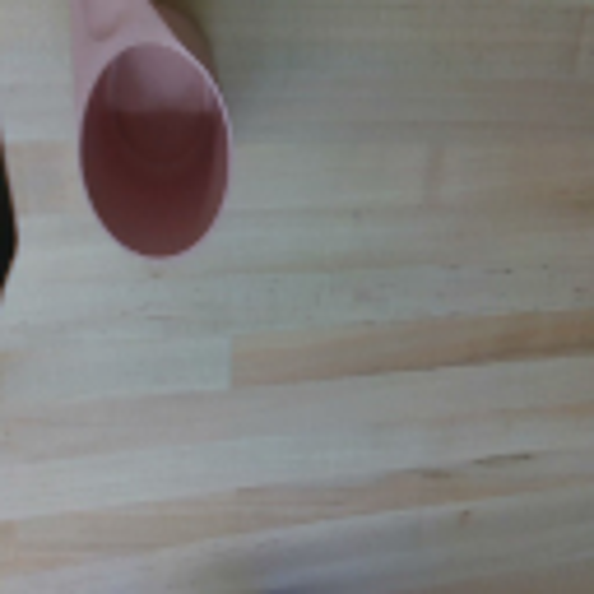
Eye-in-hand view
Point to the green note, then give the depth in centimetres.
not in this picture
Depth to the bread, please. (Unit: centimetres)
no bread in this image
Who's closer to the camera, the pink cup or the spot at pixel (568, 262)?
the pink cup
